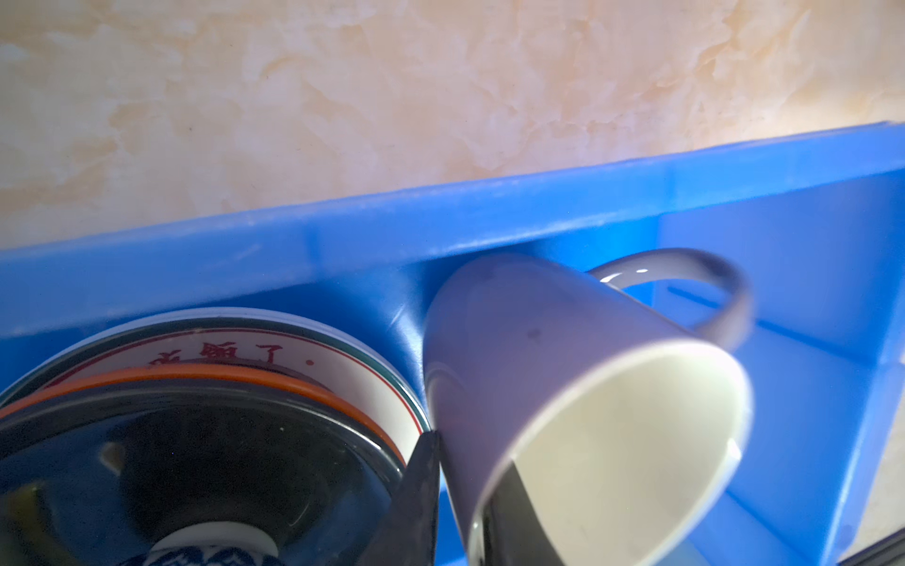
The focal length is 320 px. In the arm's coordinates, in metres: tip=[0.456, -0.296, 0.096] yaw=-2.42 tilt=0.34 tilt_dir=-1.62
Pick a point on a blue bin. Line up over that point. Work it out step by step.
Blue bin: at (118, 279)
Going straight down, the gripper lands at: (453, 455)
Offset right in the picture ≈ -0.064 m
Offset up in the picture ≈ 0.056 m
Picture right, in the arm's axes = (cos(yaw), sin(yaw)) = (cos(-2.42), sin(-2.42)) = (-0.751, -0.661)
Picture up, in the arm's axes = (-sin(yaw), cos(yaw)) = (0.661, -0.751)
Move = offset right × picture right + offset up × picture up = -0.064 × (-0.751, -0.661) + 0.056 × (0.661, -0.751) = (0.085, 0.000) m
New position = tip + move = (0.456, -0.296) + (0.085, 0.000) = (0.541, -0.296) m
Length of the move = √(0.085² + 0.000²) = 0.085 m
Lined up to begin with (within 0.02 m)? 0.085 ≥ 0.02, so no
